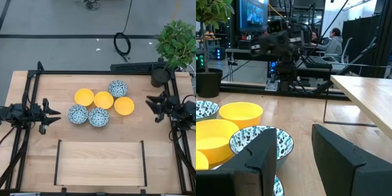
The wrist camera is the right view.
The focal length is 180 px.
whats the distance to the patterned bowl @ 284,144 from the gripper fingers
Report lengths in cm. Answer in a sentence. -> I estimate 25.1 centimetres.
